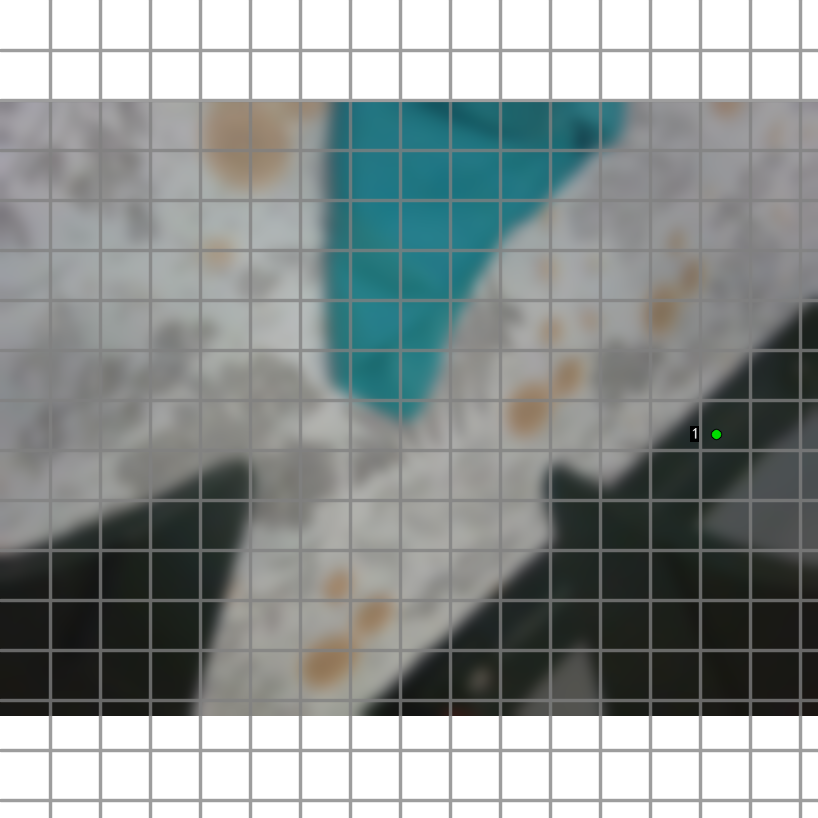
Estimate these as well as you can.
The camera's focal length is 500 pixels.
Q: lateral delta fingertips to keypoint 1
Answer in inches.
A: 12.0 in to the right
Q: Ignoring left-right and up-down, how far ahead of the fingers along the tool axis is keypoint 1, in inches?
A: approximately 8.2 in
